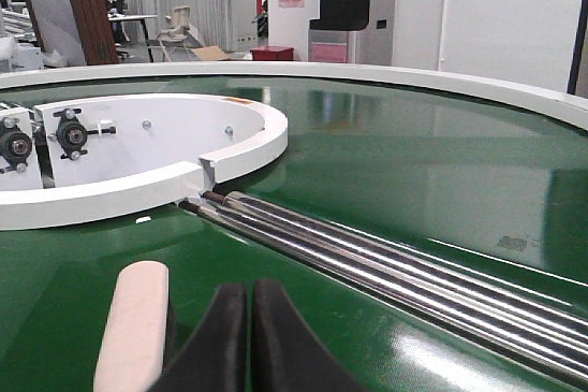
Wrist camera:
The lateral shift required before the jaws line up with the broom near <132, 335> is 6.6cm to the left.
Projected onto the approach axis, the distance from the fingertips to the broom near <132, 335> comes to 15.9cm.
